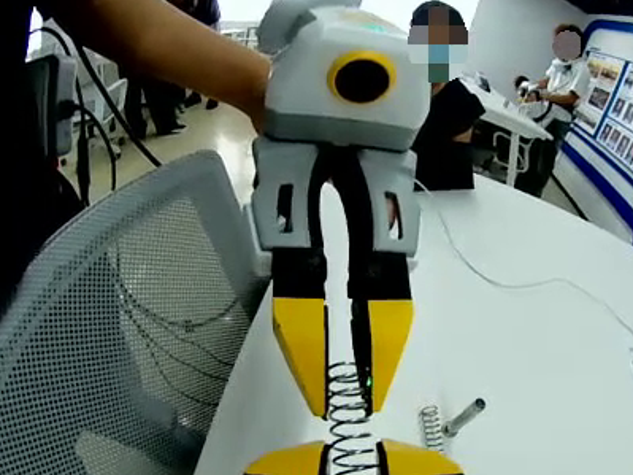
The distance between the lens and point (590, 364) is 33 cm.
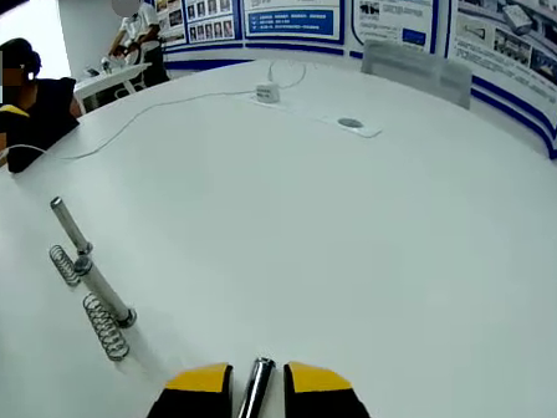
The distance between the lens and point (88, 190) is 26 cm.
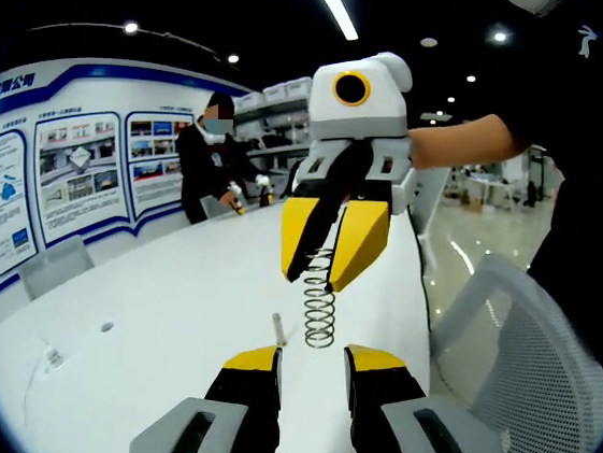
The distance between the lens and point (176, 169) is 230 cm.
